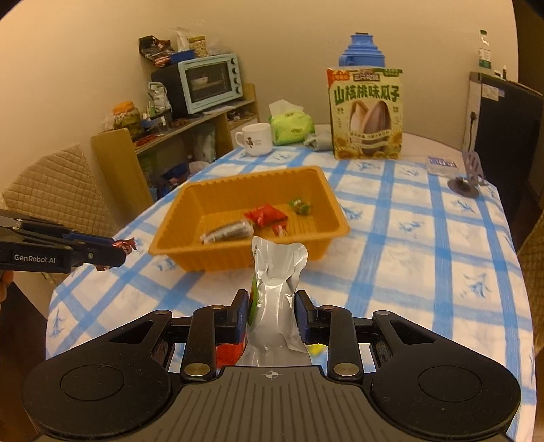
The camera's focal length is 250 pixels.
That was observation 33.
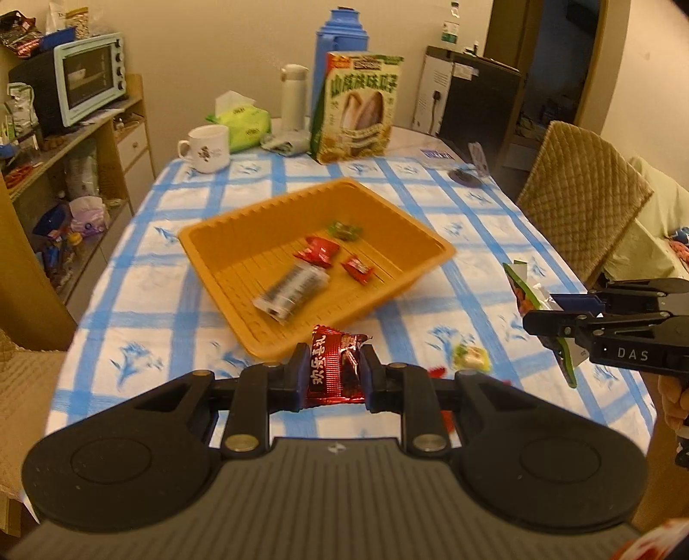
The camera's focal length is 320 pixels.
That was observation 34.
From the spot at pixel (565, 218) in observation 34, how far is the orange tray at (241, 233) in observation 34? roughly 97.2 centimeters
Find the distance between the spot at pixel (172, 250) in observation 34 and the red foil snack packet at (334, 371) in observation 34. roughly 37.4 centimeters
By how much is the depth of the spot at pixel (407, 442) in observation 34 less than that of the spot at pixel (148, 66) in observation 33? 102.6 centimeters
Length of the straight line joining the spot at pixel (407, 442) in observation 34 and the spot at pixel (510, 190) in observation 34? roughly 324.8 centimeters
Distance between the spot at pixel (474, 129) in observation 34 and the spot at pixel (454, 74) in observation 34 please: roughly 22.9 centimeters
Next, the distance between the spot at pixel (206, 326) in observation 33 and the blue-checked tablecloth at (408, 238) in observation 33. roughly 38.6 centimeters
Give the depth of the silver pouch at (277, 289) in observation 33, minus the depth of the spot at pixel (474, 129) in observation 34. -90.5 centimeters
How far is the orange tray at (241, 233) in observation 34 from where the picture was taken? roughly 39.9 centimeters
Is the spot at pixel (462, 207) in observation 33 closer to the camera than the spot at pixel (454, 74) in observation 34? yes
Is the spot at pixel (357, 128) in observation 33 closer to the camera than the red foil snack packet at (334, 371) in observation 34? no
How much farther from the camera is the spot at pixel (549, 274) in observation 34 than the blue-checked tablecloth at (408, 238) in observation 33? 9.5 centimeters
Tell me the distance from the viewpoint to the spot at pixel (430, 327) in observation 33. roughly 24.9 centimeters
